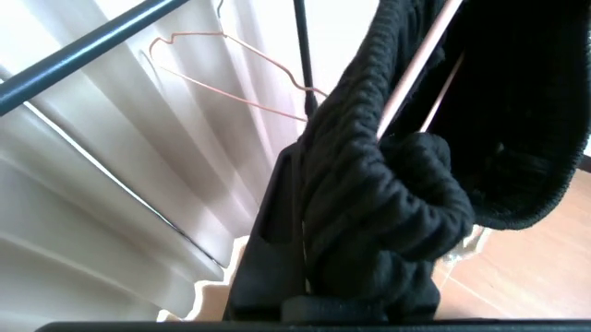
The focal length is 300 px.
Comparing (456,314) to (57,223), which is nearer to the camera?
(57,223)

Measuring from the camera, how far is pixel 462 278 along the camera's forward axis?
1.24m

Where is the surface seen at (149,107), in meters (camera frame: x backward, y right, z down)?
(-0.732, -0.348, -0.143)

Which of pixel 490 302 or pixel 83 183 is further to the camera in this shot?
pixel 490 302

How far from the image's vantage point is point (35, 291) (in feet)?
2.38

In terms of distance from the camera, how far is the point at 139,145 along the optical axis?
767 mm

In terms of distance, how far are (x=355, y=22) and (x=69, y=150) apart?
43.10 inches

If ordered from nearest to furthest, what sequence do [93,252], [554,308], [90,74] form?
[90,74]
[93,252]
[554,308]

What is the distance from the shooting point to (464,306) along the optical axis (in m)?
1.18

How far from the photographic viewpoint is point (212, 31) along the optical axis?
0.76 metres

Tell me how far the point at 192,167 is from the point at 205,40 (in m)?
0.39

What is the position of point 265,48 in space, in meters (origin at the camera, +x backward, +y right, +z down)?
(-0.961, -0.086, -0.375)

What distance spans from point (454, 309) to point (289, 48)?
46.02 inches

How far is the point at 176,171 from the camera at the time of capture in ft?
3.07

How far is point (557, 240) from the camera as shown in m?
1.26

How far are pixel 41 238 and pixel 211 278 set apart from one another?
76.2 centimetres

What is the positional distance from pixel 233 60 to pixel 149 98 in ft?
0.87

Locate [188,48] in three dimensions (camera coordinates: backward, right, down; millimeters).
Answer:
(-742, -255, -290)

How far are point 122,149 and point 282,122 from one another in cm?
66.0

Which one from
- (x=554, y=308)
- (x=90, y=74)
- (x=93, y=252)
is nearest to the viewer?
(x=90, y=74)

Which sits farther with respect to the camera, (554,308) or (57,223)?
(554,308)

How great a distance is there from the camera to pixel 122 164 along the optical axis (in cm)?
74.0

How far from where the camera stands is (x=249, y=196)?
1.34 m
